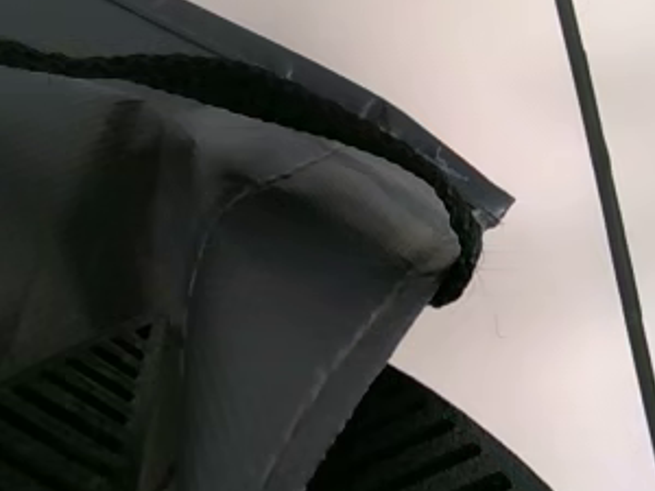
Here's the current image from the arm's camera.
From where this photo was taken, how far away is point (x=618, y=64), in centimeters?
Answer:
59.4 cm from the camera.
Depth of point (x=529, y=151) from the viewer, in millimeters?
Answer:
The depth is 524 mm.
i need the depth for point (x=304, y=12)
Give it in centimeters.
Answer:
The depth is 44.1 cm.
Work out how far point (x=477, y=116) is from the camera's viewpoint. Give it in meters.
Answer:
0.503 m or so.
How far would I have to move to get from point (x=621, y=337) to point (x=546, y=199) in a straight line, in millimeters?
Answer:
About 100 mm apart.
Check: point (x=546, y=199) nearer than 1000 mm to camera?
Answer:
yes
